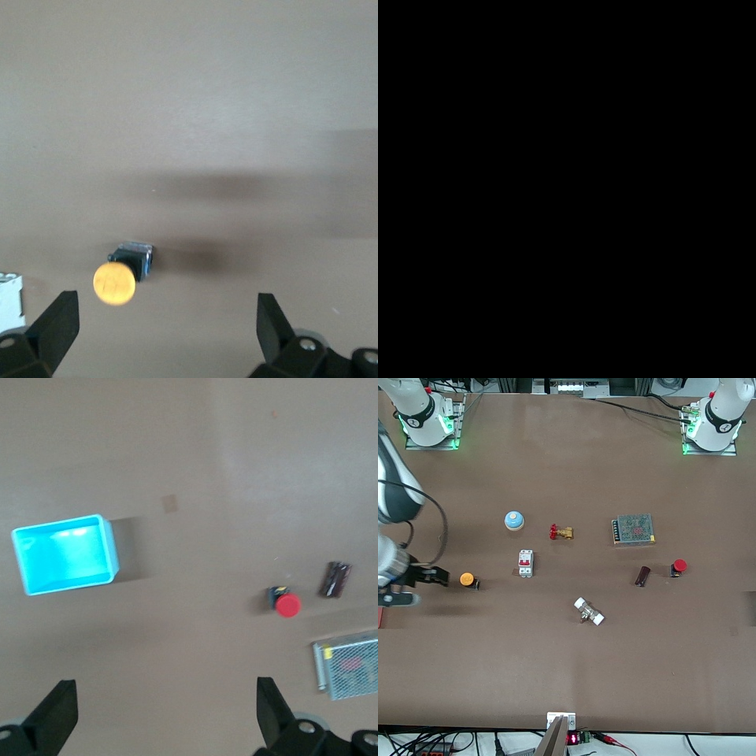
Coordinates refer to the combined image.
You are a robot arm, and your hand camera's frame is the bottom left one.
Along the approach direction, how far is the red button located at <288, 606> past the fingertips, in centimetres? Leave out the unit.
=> 30.8
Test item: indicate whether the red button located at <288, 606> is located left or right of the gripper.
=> right
